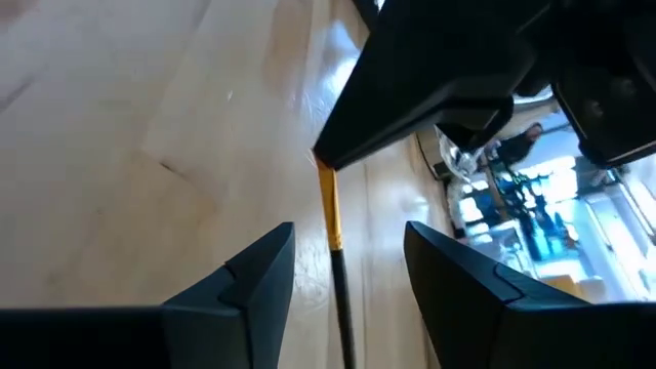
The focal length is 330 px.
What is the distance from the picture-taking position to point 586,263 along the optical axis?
3.492 metres

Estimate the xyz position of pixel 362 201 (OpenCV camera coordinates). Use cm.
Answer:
(3.0, 1.7, 28.1)

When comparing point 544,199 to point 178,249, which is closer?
point 178,249

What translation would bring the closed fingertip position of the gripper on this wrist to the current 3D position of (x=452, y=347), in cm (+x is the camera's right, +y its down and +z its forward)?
(1.9, 2.0, -3.2)

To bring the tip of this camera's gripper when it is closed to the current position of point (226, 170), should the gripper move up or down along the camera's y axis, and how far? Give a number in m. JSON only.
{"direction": "up", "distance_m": 0.023}

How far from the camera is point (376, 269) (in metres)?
0.264

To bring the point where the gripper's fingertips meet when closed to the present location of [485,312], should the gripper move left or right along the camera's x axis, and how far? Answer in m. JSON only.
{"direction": "right", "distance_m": 0.020}

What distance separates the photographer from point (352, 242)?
24.2 centimetres

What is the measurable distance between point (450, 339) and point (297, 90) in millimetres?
198

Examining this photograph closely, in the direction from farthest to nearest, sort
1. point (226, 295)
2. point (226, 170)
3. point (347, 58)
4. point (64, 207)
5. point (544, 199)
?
point (544, 199) → point (347, 58) → point (226, 170) → point (64, 207) → point (226, 295)

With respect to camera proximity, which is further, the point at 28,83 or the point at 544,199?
the point at 544,199

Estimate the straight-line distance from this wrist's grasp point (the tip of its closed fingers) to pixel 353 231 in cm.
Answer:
14.2

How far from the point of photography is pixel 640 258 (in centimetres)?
348.0

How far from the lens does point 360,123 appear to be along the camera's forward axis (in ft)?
0.429

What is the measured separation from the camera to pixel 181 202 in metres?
0.127

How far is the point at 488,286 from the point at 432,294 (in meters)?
0.025

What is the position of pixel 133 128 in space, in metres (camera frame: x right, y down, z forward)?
(-0.069, -0.019, 0.118)

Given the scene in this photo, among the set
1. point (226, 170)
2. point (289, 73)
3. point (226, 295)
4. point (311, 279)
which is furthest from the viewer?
point (289, 73)

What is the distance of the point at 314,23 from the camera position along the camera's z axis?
314 millimetres

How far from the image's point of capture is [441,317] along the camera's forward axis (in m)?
0.082

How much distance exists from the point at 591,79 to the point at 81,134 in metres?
0.186

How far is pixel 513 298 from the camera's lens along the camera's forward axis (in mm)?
60

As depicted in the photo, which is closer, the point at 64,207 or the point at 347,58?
the point at 64,207

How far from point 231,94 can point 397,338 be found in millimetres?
214

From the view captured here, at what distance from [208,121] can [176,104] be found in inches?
0.65

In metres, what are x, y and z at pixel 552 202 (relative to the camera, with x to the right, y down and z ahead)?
(2.468, 0.232, 3.614)

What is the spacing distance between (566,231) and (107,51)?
4420 millimetres
